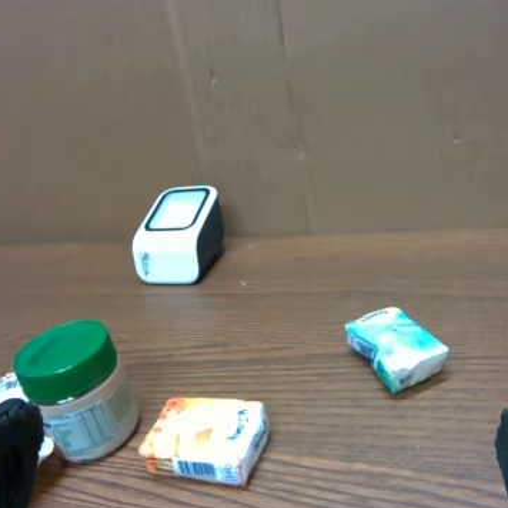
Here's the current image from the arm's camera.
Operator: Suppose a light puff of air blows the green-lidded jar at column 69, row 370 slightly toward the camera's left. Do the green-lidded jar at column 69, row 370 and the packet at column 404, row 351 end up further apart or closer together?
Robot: further apart
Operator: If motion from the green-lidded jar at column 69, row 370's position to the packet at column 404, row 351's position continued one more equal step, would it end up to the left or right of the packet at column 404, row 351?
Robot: right
